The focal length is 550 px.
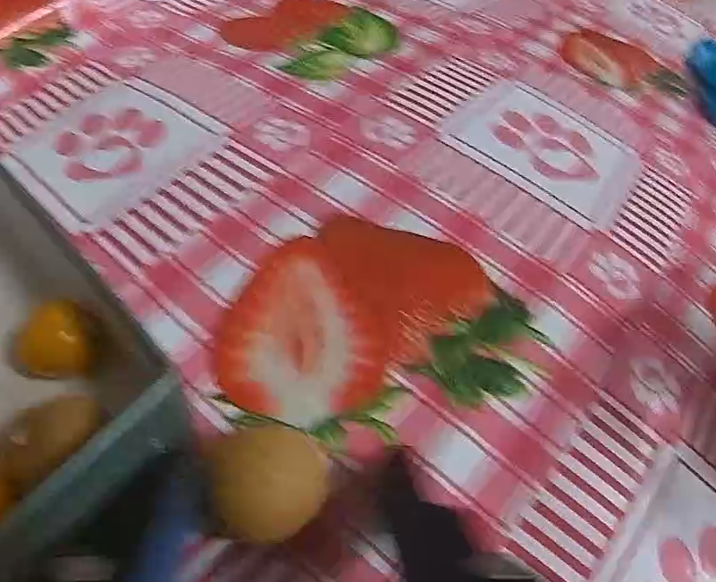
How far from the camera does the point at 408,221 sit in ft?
0.594

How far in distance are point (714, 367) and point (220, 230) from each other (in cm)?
17.3

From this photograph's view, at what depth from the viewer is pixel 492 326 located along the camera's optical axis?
0.521 ft

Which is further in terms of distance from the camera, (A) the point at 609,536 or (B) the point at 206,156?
(B) the point at 206,156

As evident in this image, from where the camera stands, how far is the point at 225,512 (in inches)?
4.14

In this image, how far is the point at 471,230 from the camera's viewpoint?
0.181 metres

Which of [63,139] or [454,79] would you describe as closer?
[63,139]

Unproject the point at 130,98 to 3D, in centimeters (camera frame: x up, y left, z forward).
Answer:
(8.5, 9.6, 21.4)

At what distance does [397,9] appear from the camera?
11.20 inches

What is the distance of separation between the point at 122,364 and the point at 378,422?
0.066 m

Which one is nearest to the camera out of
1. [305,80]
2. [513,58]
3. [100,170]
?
[100,170]

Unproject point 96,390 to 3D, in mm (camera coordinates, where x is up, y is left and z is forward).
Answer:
(-26, 68, 130)

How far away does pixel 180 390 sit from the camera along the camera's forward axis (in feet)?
0.339

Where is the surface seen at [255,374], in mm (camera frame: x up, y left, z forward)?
(-22, 27, 143)

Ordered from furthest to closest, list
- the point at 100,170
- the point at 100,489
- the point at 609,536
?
the point at 100,170 → the point at 609,536 → the point at 100,489

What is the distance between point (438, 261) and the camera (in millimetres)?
172

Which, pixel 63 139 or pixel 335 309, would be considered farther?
pixel 63 139

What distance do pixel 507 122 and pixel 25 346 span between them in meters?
0.200

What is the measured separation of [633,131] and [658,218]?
0.198 ft

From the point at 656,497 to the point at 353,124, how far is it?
0.168m

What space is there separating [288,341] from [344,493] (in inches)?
1.78

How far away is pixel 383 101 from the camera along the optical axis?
22.2cm

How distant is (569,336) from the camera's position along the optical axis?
160 mm
